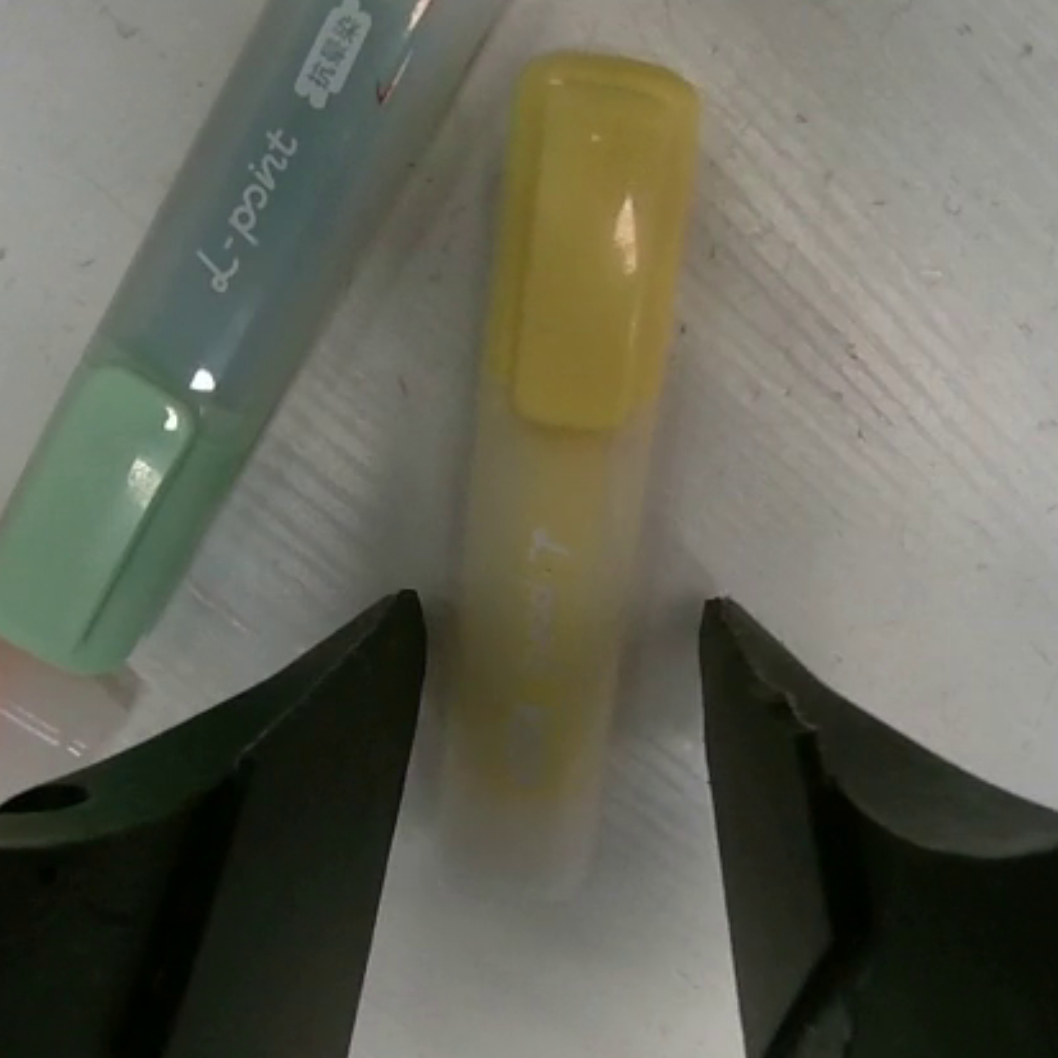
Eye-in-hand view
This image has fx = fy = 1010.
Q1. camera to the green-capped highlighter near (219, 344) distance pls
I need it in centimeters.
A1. ~12.5 centimeters.

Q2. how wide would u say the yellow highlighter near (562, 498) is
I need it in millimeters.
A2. ~25 millimeters.

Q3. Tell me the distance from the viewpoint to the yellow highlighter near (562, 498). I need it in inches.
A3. ~5.2 inches.

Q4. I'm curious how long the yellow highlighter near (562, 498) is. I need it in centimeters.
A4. ~12.3 centimeters.

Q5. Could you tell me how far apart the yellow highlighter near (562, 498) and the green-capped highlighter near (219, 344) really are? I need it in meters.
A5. ~0.047 meters.

